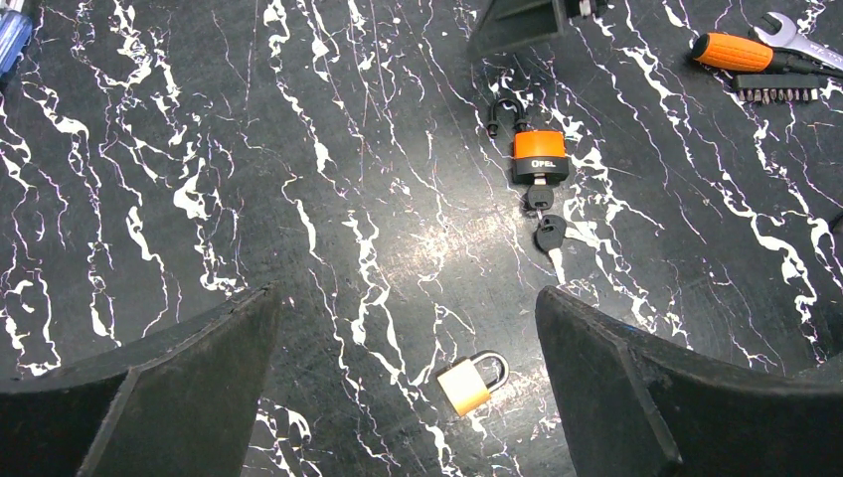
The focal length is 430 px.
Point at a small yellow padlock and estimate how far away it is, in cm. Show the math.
Location: (466, 390)
Edge pixels: (448, 396), (505, 361)
Span in pixels = √((505 - 448)² + (396 - 361)²) = 67 px
Physical span ≈ 5.7 cm
Distance from the camera = focal length · physical span / span in pixels = 430 · 5.7 / 67 = 36.6 cm
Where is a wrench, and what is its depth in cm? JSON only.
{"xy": [788, 40], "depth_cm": 40.8}
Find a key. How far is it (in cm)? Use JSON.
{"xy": [552, 226], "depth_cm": 37.5}
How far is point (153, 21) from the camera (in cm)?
41.9
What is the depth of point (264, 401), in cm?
35.6
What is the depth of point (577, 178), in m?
0.390
